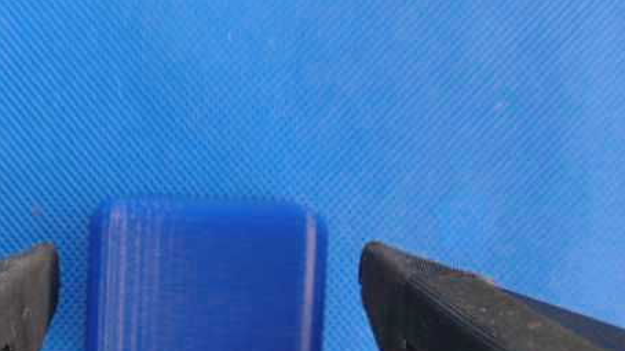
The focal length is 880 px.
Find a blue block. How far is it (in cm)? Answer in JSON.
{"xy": [205, 318], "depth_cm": 14.7}
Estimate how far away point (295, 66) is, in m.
0.18
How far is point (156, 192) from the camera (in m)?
0.18
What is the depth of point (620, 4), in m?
0.18
